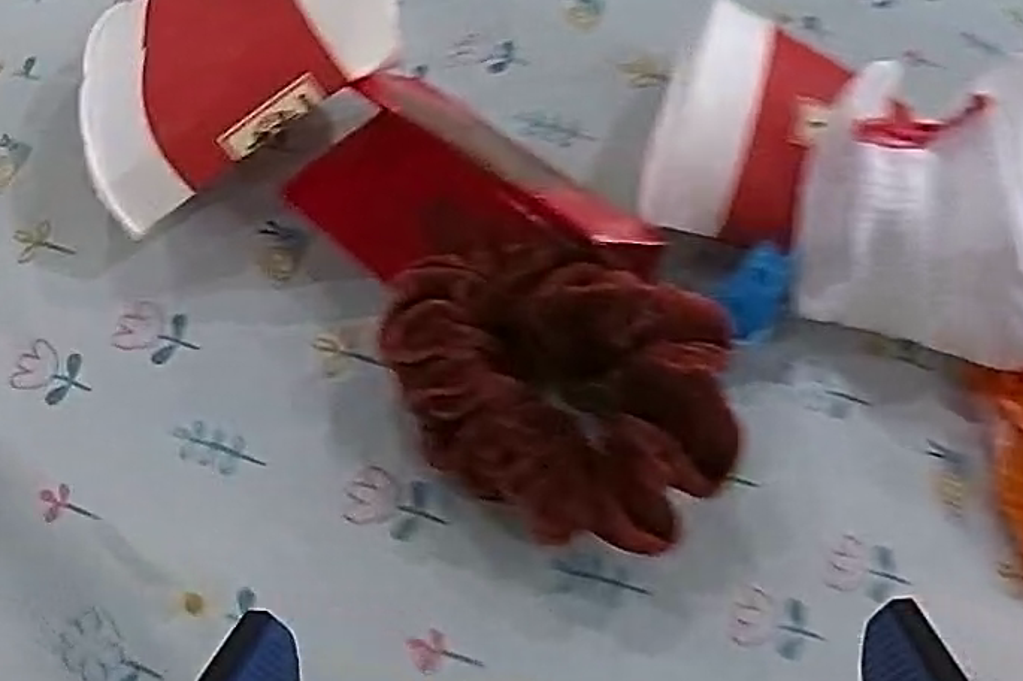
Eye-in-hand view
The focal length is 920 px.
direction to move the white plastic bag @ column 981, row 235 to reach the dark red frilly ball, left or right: left
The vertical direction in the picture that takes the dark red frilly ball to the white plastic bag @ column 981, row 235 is up.
